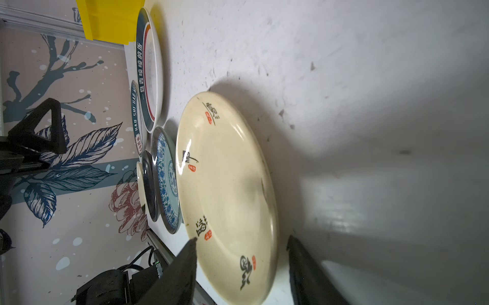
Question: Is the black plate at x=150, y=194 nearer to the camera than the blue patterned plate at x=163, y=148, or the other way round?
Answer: The blue patterned plate

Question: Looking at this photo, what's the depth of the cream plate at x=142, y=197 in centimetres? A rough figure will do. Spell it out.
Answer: Fifty-five centimetres

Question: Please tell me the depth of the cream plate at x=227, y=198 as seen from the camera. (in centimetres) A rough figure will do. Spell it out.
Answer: Fourteen centimetres

